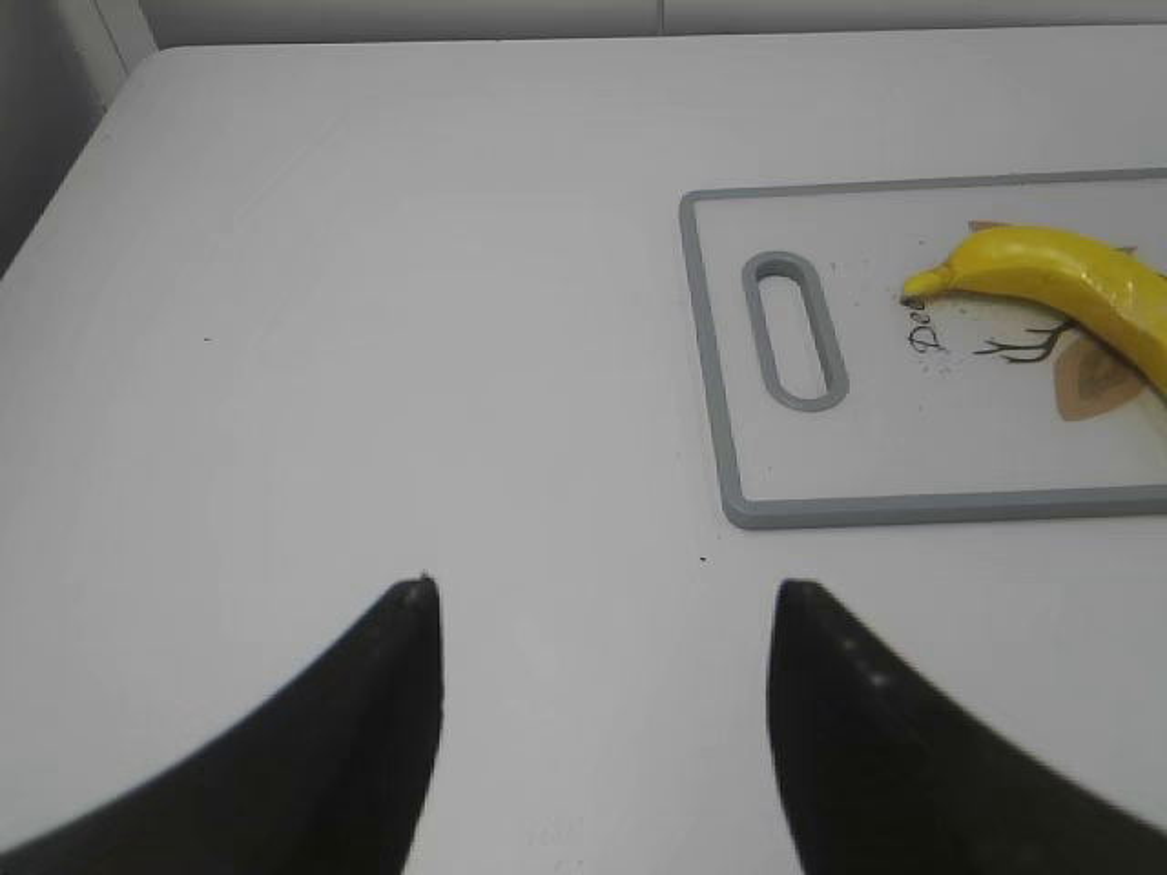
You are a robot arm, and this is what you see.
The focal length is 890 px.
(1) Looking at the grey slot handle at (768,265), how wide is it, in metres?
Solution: 0.041m
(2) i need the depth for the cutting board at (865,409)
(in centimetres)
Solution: 42.2cm
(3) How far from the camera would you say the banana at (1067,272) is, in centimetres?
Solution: 43.6cm
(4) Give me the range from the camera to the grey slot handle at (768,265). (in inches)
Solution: 19.2in
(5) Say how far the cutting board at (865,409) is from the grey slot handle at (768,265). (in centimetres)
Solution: 10.8cm
